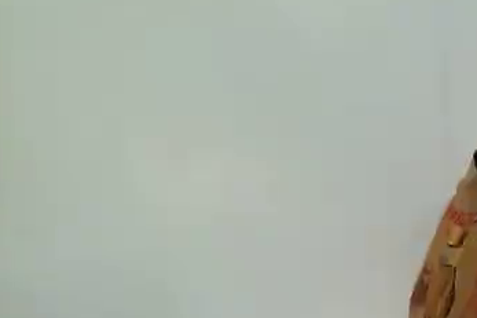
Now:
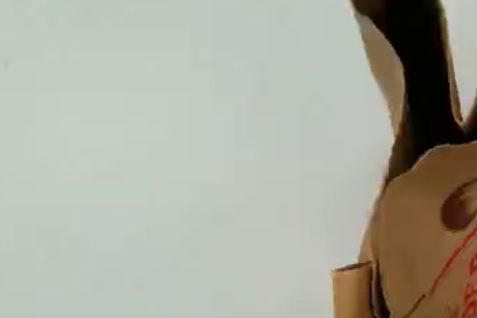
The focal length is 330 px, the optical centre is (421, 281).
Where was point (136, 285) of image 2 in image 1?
[276, 274]
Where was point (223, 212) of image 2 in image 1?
[341, 232]
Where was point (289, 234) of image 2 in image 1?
[378, 249]
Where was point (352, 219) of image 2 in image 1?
[418, 242]
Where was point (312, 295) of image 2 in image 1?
[387, 288]
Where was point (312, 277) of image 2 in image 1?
[388, 277]
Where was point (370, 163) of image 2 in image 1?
[433, 210]
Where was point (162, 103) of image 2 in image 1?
[319, 169]
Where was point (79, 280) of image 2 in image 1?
[239, 268]
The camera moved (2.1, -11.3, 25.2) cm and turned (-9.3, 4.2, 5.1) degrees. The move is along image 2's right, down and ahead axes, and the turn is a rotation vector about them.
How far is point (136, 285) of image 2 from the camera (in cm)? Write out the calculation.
Same point in image 1: (276, 274)
Lens distortion: small
Without the rotation = (276, 274) rotated by (9.3, -4.2, -5.1) degrees = (241, 233)
Parallax in x = 241 - 136 = 105 px
Pixels from centre = 241 - 421 = -180 px
Depth = (focal length * move right - pixels from centre * move ahead) / parallax = (330 * 2.1 - (-180) * 25.2) / 105 = (693 - (-4536)) / 105 = 5229 / 105 = 49.8 cm
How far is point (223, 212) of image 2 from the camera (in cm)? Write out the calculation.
Same point in image 1: (341, 232)
Lens distortion: small
Without the rotation = (341, 232) rotated by (9.3, -4.2, -5.1) degrees = (305, 183)
Parallax in x = 305 - 223 = 82 px
Pixels from centre = 305 - 421 = -116 px
Depth = (focal length * move right - pixels from centre * move ahead) / parallax = (330 * 2.1 - (-116) * 25.2) / 82 = (693 - (-2923.2)) / 82 = 3616.2 / 82 = 44.1 cm
